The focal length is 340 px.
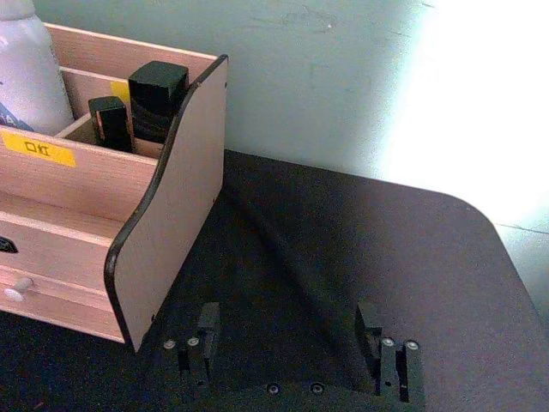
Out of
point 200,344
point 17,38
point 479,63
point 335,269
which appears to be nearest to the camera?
point 200,344

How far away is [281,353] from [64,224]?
7.13 inches

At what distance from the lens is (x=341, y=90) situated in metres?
0.367

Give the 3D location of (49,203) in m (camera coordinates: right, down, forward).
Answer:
(-0.167, -0.002, 0.251)

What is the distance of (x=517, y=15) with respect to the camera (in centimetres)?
30.1

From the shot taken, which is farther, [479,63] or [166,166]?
[479,63]

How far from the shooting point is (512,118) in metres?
0.360

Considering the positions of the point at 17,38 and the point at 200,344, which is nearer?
the point at 200,344

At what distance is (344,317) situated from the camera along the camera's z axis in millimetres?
262

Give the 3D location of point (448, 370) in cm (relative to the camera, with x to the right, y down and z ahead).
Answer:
(12.7, 11.9, 24.2)

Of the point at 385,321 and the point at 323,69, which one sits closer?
the point at 385,321

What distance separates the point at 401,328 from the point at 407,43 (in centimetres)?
26.5

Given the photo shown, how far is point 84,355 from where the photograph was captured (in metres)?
0.218

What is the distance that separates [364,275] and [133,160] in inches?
8.22

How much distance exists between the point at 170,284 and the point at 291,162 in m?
0.217

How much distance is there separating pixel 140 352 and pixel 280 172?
0.790ft

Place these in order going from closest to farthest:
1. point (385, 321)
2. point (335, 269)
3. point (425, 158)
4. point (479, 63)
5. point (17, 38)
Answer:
1. point (17, 38)
2. point (385, 321)
3. point (335, 269)
4. point (479, 63)
5. point (425, 158)

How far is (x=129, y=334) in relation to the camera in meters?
0.204

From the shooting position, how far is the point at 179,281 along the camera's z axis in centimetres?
26.7

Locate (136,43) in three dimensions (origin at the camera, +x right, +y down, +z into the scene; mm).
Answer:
(-112, -135, 277)

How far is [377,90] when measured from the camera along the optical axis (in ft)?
1.186

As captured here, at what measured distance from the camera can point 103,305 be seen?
0.231m

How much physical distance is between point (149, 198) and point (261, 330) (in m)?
0.125
